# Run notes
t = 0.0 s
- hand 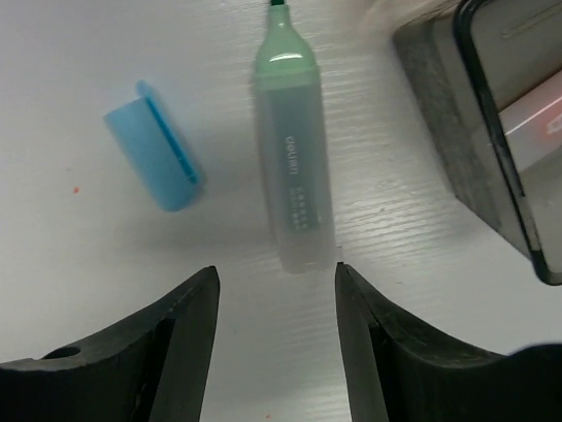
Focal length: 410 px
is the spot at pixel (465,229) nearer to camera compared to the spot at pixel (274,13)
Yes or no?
No.
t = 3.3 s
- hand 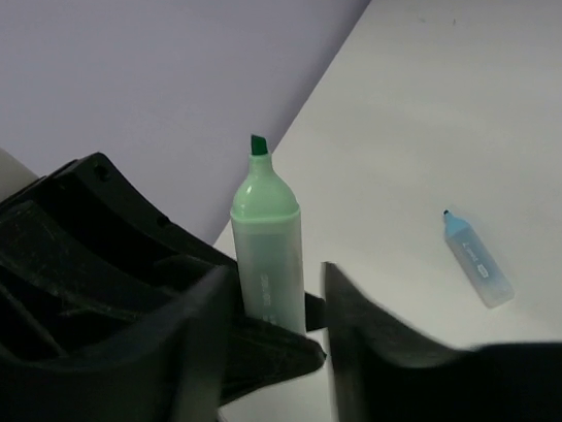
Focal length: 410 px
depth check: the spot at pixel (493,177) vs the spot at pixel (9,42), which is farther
The spot at pixel (9,42).
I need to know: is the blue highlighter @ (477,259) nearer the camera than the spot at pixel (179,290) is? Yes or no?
No.
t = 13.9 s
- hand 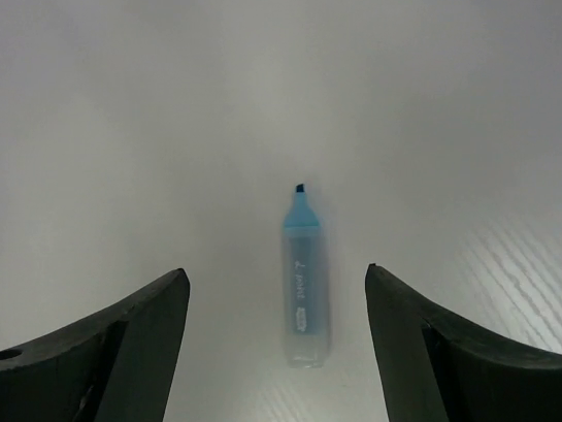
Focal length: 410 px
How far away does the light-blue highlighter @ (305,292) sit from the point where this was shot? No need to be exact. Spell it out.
Two hundred twenty-seven millimetres.
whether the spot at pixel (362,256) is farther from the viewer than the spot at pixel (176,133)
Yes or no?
No.
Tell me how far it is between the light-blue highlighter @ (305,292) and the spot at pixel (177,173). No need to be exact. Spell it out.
One hundred fourteen millimetres.
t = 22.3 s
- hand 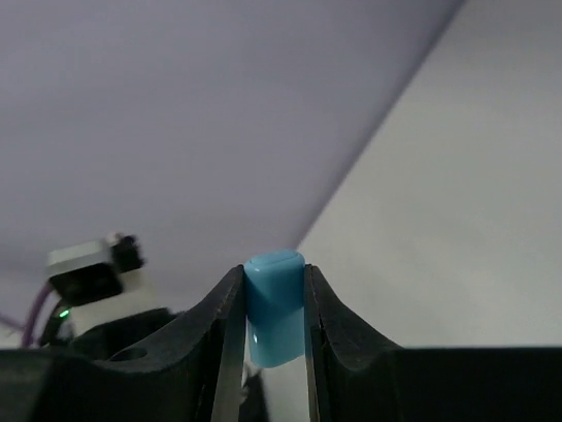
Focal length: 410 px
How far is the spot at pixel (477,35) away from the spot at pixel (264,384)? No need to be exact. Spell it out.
Five hundred ninety-six millimetres.
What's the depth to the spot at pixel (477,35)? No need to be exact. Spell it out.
Five hundred eighty-five millimetres.
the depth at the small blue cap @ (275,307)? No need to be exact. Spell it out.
One hundred thirty-three millimetres.
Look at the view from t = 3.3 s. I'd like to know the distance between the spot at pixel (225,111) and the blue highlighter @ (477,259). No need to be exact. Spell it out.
Four hundred five millimetres.
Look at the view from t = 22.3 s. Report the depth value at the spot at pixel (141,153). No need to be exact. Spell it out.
Seven hundred six millimetres.
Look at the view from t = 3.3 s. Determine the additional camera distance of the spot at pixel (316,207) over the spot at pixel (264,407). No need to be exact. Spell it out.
Eighty-five millimetres.
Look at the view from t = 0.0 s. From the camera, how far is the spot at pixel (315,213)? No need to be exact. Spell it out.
One hundred seventy millimetres.
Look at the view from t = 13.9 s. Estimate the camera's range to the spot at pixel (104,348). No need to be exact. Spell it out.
Eighty-three millimetres.
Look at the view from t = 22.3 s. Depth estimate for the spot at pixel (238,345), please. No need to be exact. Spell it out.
One hundred eighteen millimetres.
